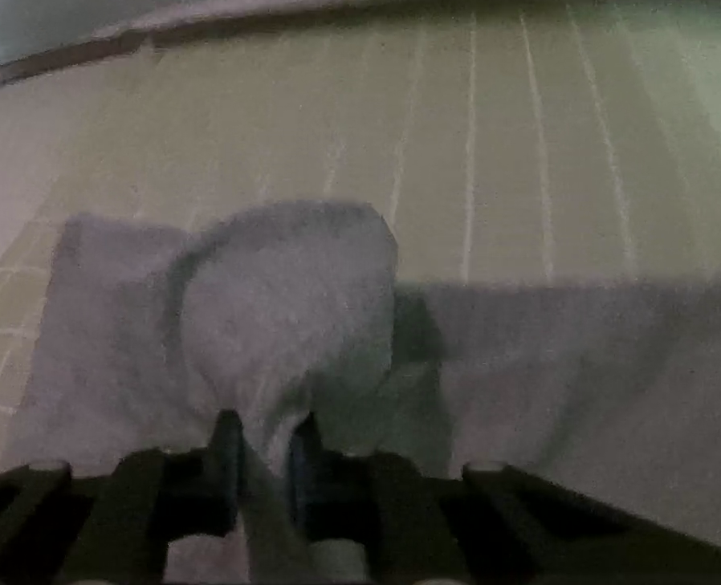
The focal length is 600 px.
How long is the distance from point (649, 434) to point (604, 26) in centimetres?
30.9

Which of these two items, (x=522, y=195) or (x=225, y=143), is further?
(x=225, y=143)

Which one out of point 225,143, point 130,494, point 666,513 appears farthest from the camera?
point 225,143

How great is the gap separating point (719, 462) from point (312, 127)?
0.283 metres

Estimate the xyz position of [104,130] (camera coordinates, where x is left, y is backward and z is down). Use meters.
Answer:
(0.192, -0.412, -0.124)

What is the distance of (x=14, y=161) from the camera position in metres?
0.417

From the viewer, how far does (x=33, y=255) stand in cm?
32.7

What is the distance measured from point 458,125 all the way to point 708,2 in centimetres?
26.8

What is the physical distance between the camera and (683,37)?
0.350m

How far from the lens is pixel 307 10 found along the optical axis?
16.65 inches

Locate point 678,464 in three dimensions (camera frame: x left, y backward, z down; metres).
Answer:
(-0.109, -0.176, 0.057)

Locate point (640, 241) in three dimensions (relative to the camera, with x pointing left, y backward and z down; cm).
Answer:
(-12.7, -24.8, -2.2)

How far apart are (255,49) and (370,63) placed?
107 mm

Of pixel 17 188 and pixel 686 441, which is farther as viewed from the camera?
pixel 17 188

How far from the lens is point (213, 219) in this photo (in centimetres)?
31.1

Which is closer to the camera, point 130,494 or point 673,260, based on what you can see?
point 130,494

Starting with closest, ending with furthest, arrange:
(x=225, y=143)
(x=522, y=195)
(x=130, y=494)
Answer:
(x=130, y=494)
(x=522, y=195)
(x=225, y=143)

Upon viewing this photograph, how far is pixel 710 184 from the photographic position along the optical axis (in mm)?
261

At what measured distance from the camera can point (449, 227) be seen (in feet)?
0.905

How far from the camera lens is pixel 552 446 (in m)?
0.192

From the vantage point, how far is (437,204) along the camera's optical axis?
28.8 centimetres

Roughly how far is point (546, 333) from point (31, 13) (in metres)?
0.504

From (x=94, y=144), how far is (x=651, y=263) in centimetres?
37.3
